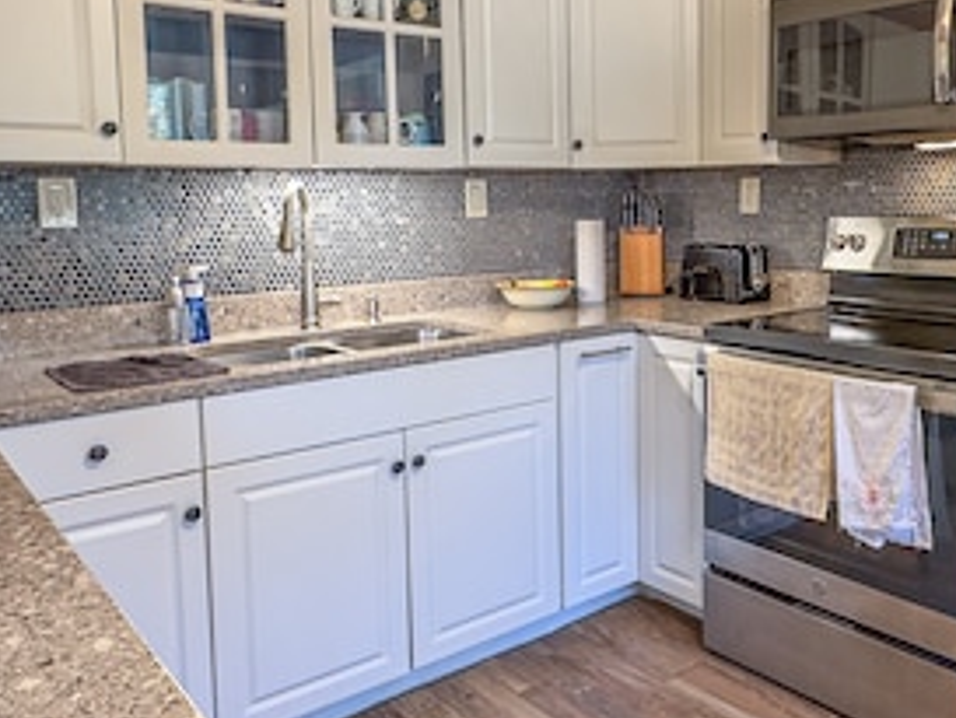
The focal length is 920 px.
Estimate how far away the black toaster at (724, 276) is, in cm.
292.2
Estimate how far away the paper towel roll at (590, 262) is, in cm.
306.1
